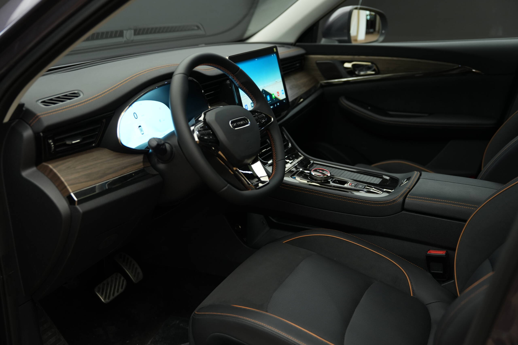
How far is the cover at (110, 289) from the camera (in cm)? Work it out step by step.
Edge pixels: (98, 297), (124, 278)
Actual size ≈ 9.3 cm
Size in pixels = √((124 − 98)² + (297 − 278)²) = 32 px
Focal length ≈ 550 px
Depth = focal length × actual size ÷ size in pixels = 550 × 9.3 ÷ 32 = 159.8 cm
